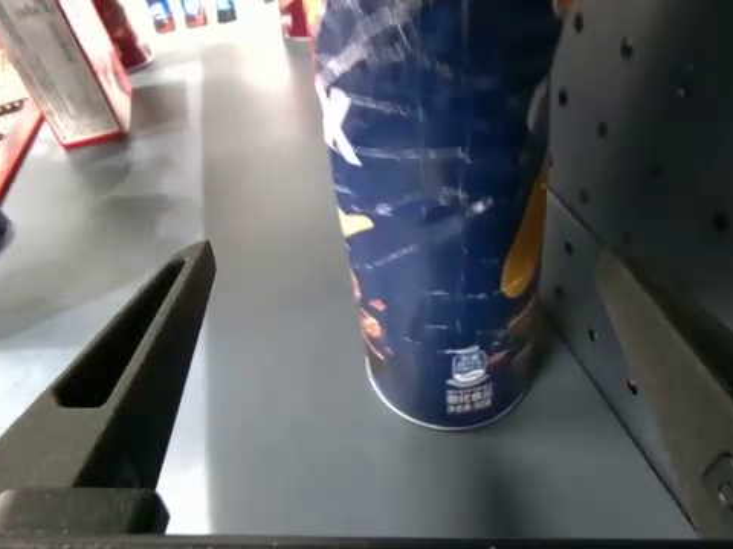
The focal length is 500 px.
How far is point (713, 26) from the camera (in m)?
0.099
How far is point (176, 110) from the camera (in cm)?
40.6
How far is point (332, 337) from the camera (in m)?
0.227
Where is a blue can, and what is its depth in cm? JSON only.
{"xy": [431, 66], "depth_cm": 9.3}
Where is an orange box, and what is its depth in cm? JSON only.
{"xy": [51, 32], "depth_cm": 32.6}
